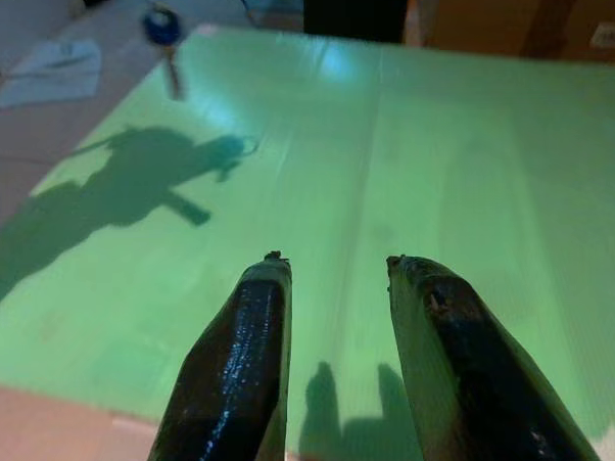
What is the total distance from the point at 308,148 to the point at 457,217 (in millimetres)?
131

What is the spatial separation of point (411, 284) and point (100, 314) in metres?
0.212

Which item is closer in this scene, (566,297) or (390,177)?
(566,297)

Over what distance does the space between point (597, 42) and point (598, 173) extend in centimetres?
39.0

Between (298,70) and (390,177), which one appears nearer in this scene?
(390,177)

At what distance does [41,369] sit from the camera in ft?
0.698

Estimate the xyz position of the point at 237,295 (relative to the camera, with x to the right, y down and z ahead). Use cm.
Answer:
(-1.3, 1.2, 7.4)

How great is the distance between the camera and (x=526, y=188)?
0.304 metres

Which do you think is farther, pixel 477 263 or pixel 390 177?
pixel 390 177

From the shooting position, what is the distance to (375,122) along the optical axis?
36.0cm

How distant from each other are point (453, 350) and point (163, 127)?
1.141 feet

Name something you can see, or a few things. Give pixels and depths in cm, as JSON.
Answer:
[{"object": "keys", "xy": [167, 40], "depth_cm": 21.6}]

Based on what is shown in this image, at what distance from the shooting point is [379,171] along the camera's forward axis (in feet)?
1.035

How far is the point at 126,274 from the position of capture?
253 millimetres

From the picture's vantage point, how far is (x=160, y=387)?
0.206 meters

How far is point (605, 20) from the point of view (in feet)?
1.807

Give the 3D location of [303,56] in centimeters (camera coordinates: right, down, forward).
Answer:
(-0.3, -19.3, 44.6)

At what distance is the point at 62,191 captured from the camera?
0.304 meters
